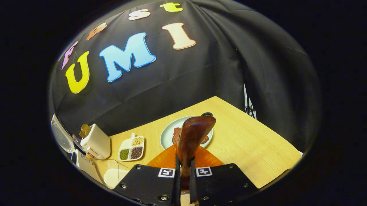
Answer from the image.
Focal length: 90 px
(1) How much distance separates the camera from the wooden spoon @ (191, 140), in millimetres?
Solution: 77
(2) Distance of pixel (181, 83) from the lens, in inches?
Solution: 21.5
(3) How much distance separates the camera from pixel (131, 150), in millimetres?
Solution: 298
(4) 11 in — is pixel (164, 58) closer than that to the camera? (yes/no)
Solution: No.
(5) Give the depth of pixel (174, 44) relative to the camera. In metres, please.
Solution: 0.457
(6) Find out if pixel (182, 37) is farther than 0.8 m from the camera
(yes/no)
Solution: No.
